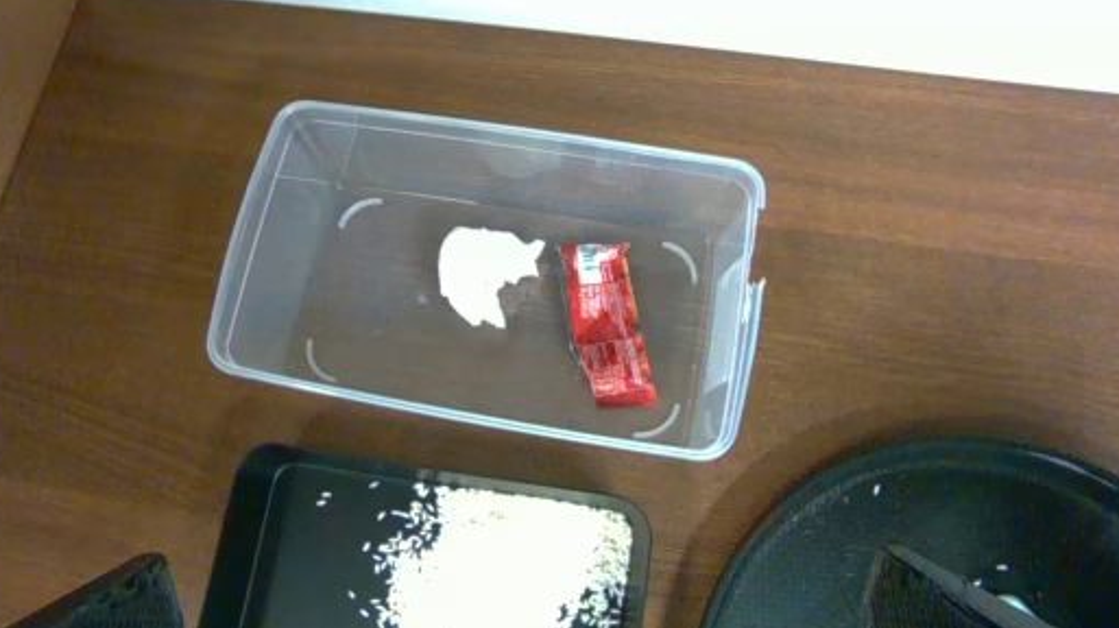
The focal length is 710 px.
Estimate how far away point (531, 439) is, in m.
0.49
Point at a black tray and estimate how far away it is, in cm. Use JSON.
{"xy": [280, 620], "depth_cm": 47.0}
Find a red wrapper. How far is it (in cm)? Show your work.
Pixel: (605, 336)
Opposite edges: (589, 244), (621, 406)
Apparent size = √((621 - 589)² + (406 - 244)²) = 165 px
Physical size ≈ 11.8 cm
Distance from the camera = focal length · physical size / apparent size = 710 · 11.8 / 165 = 50.8 cm
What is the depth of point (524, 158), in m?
0.47
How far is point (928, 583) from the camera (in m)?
0.08
